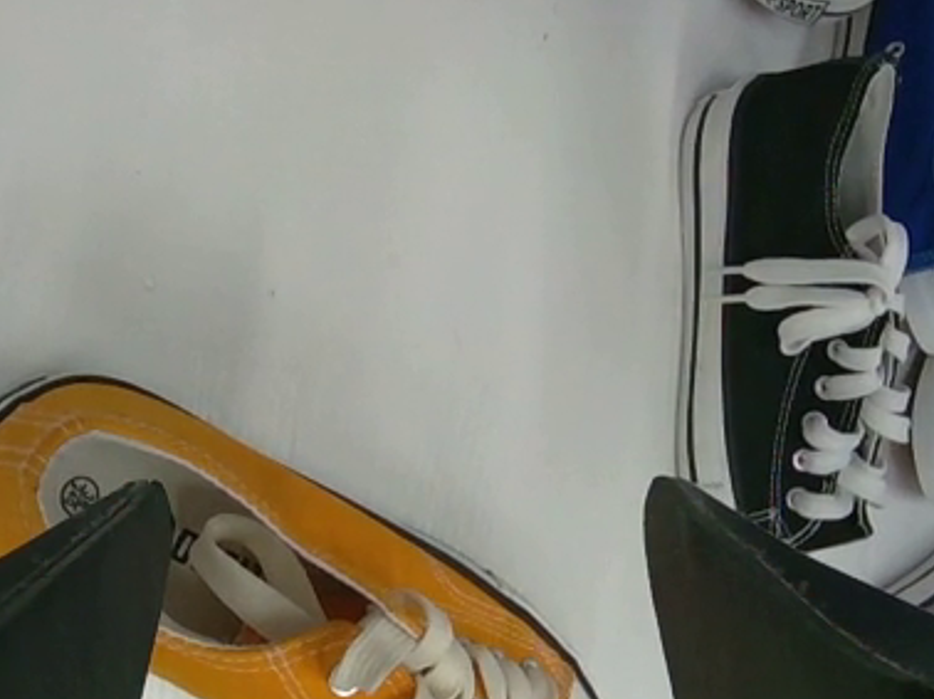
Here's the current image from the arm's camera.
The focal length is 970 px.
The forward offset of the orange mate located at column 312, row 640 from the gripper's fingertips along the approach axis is 1.0 in.
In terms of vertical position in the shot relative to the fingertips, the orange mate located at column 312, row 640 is further down.
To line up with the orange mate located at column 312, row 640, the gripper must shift left.
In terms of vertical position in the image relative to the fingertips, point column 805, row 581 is further down.
